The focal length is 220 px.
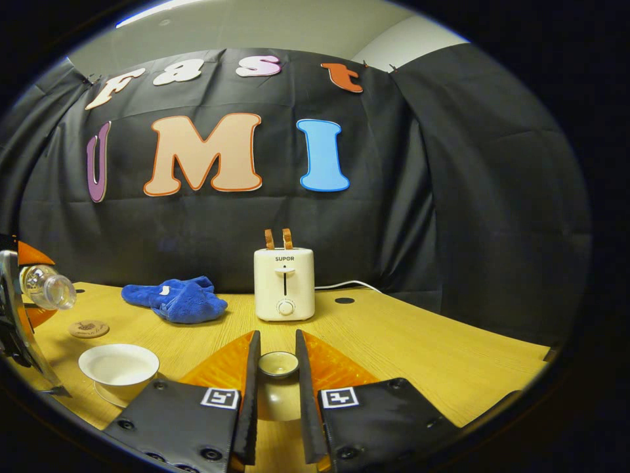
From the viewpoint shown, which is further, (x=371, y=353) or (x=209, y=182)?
(x=209, y=182)

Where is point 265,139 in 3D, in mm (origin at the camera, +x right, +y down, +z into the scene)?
(-152, -370, 622)

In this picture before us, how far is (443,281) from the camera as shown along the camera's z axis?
2.174ft

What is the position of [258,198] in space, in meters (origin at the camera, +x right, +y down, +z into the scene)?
(-0.174, -0.137, 0.625)

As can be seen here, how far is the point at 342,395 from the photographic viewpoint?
0.06 meters

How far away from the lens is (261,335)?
350 millimetres

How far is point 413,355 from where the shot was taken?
253mm

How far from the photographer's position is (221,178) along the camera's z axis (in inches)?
23.00

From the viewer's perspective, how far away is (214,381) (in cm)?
6.6

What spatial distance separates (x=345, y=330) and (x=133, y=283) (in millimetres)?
704

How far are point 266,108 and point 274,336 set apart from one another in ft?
2.61

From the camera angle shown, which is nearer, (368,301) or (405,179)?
(368,301)

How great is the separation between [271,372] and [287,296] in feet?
1.08

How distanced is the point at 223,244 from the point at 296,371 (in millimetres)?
583

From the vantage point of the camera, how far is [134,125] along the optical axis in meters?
0.45

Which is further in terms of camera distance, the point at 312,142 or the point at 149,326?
the point at 312,142

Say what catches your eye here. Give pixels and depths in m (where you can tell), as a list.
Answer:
- wooden table (417,354): 0.252 m
- teacup lid (278,365): 0.101 m
- crumpled blue cloth (177,299): 0.357 m
- white teacup (119,364)
- cream toaster (284,283): 0.414 m
- bottle (47,288)

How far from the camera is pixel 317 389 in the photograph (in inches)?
2.75
